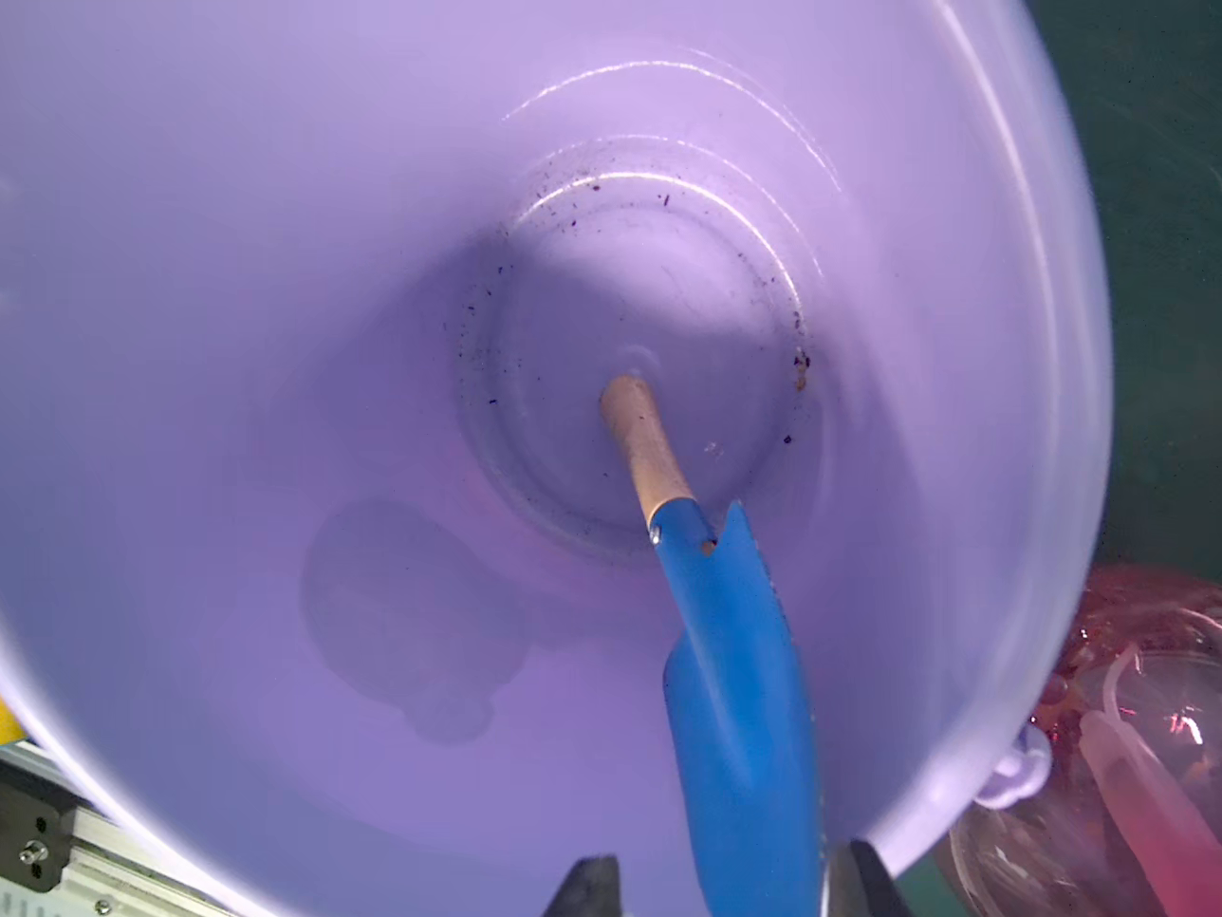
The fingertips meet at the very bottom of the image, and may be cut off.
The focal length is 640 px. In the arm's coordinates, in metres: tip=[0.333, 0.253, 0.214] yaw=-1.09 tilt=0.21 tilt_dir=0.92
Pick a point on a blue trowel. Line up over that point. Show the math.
Blue trowel: at (739, 851)
Going straight down, the gripper lands at: (739, 528)
Error right in the picture ≈ 0.006 m
Error up in the picture ≈ -0.013 m
Picture right, in the arm's axes = (cos(yaw), sin(yaw)) = (cos(-1.09), sin(-1.09)) = (0.462, -0.887)
Picture up, in the arm's axes = (-sin(yaw), cos(yaw)) = (0.887, 0.462)
Move = error right × picture right + error up × picture up = 0.006 × (0.462, -0.887) + (-0.013) × (0.887, 0.462) = (-0.009, -0.011) m
Target = tip + move = (0.333, 0.253) + (-0.009, -0.011) = (0.324, 0.242) m
Length of the move = √((-0.009)² + (-0.011)²) = 0.014 m
Lined up to begin with (within 0.02 m)? 0.014 < 0.02, so yes
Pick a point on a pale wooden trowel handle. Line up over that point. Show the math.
Pale wooden trowel handle: at (632, 417)
Going straight down, the gripper lands at: (739, 528)
Error right in the picture ≈ -0.040 m
Error up in the picture ≈ 0.050 m
Picture right, in the arm's axes = (cos(yaw), sin(yaw)) = (cos(-1.09), sin(-1.09)) = (0.462, -0.887)
Picture up, in the arm's axes = (-sin(yaw), cos(yaw)) = (0.887, 0.462)
Move = error right × picture right + error up × picture up = -0.040 × (0.462, -0.887) + 0.050 × (0.887, 0.462) = (0.026, 0.059) m
Target = tip + move = (0.333, 0.253) + (0.026, 0.059) = (0.359, 0.312) m
Length of the move = √(0.026² + 0.059²) = 0.064 m
Lined up to begin with (within 0.02 m)? 0.064 ≥ 0.02, so no
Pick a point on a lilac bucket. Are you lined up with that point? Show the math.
Lilac bucket: at (259, 267)
Going straight down, the gripper lands at: (739, 528)
Error right in the picture ≈ -0.118 m
Error up in the picture ≈ 0.092 m
Picture right, in the arm's axes = (cos(yaw), sin(yaw)) = (cos(-1.09), sin(-1.09)) = (0.462, -0.887)
Picture up, in the arm's axes = (-sin(yaw), cos(yaw)) = (0.887, 0.462)
Move = error right × picture right + error up × picture up = -0.118 × (0.462, -0.887) + 0.092 × (0.887, 0.462) = (0.027, 0.147) m
Target = tip + move = (0.333, 0.253) + (0.027, 0.147) = (0.360, 0.400) m
Length of the move = √(0.027² + 0.147²) = 0.149 m
Lined up (within 0.02 m)? 0.149 ≥ 0.02, so no
